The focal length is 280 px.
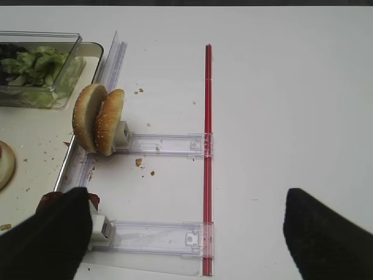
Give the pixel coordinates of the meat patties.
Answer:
[49,201]

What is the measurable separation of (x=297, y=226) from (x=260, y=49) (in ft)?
1.427

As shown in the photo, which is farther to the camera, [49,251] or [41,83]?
[41,83]

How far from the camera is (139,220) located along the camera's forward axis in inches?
13.53

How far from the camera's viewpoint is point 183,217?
1.126ft

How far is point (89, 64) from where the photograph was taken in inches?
19.53

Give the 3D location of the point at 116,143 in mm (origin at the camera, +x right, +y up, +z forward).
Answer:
(-93, -16, 370)

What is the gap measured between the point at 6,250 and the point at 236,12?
22.37 inches

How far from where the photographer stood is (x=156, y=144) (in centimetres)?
39.7

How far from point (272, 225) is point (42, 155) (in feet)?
1.041

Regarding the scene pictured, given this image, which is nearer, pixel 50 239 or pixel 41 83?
pixel 50 239

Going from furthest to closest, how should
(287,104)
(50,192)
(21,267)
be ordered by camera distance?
(287,104)
(50,192)
(21,267)

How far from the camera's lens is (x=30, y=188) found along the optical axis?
14.74 inches

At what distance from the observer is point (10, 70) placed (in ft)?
1.444

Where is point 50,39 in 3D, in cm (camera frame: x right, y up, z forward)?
(-22.6, 15.1, 47.2)

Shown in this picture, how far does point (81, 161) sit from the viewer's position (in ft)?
1.273

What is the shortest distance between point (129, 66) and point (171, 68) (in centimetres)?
7.3

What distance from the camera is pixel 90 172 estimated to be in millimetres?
378
